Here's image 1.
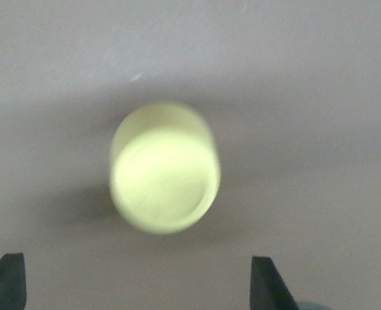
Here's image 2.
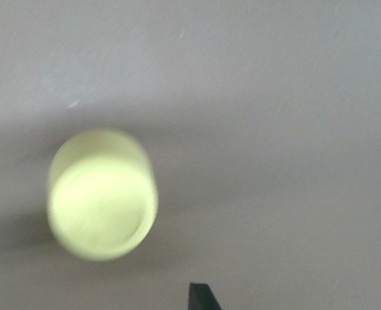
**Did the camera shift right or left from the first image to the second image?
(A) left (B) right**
(B)

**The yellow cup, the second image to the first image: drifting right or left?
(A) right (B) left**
(A)

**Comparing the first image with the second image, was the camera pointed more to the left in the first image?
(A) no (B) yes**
(B)

